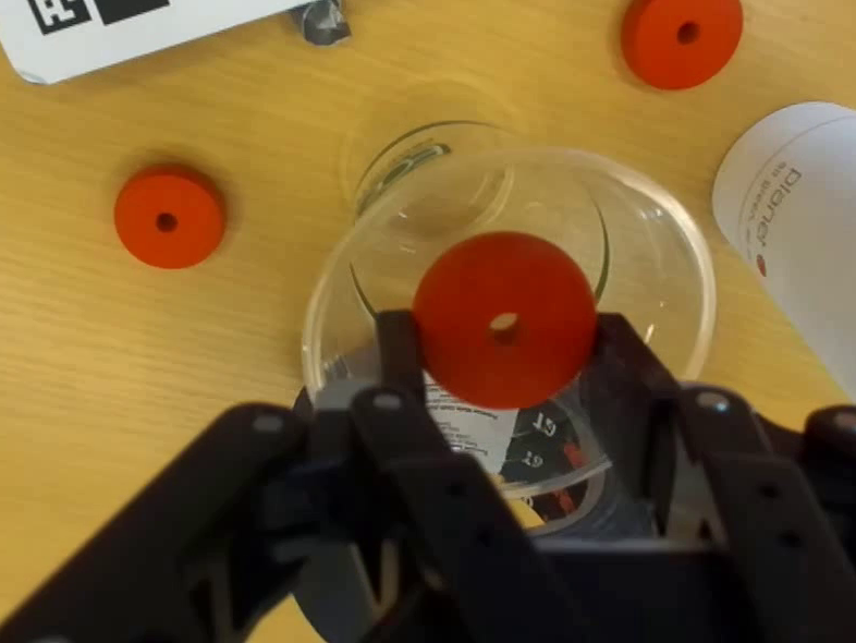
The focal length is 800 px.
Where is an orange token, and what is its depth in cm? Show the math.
Pixel: (682, 28)
Endpoints: (622, 29), (742, 29)
Span in pixels = 742 - 622 = 120 px
Physical span ≈ 3.8 cm
Depth = focal length × physical span / span in pixels = 800 × 3.8 / 120 = 25.3 cm
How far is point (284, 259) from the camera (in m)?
0.289
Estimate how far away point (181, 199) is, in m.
0.265
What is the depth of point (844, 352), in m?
0.197
